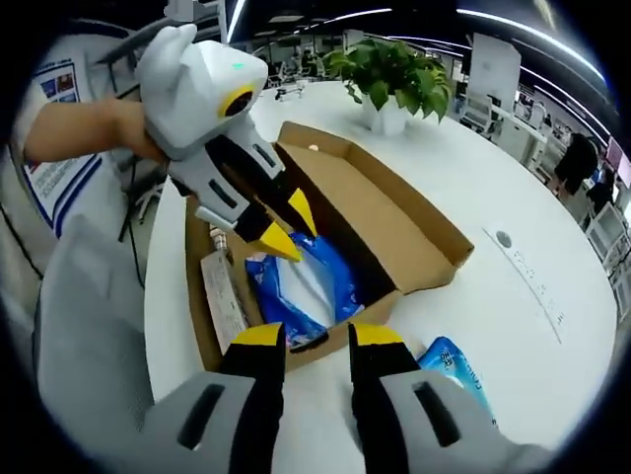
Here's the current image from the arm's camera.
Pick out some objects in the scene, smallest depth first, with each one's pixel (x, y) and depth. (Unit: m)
- blue plastic packet: [443, 355]; 0.141 m
- white box: [229, 320]; 0.153 m
- blue plastic packet: [334, 276]; 0.188 m
- brown cardboard box: [395, 243]; 0.200 m
- green potted plant: [391, 81]; 0.387 m
- white office chair: [155, 193]; 1.581 m
- white office chair: [273, 81]; 4.094 m

